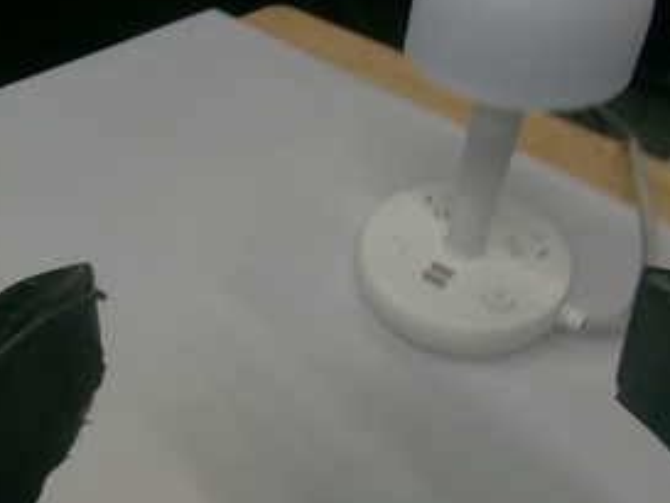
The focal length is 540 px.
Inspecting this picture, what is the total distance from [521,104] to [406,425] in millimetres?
156

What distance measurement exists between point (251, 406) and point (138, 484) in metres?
0.06

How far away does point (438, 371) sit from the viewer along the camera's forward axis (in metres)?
0.28

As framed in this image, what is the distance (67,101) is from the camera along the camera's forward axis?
468 millimetres

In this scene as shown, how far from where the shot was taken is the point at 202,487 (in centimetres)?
23.8

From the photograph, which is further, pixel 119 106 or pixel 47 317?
pixel 119 106

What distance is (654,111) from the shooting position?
179.0 centimetres

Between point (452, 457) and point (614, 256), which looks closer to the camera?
point (452, 457)

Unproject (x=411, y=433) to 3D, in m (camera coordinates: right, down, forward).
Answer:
(0.036, 0.088, 0.259)

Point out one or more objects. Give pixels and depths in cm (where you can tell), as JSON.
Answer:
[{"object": "round shade", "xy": [531, 28], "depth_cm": 18.0}, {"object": "white cord", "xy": [646, 222]}]

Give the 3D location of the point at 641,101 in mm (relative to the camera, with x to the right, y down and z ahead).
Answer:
(1017, -498, 1831)

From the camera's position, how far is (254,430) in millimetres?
257

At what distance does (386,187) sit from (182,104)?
8.11 inches

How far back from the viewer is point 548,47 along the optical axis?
0.598ft

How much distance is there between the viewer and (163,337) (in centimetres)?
29.4

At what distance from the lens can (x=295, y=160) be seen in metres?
0.41

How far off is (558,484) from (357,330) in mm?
121

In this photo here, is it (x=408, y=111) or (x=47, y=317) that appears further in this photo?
(x=408, y=111)
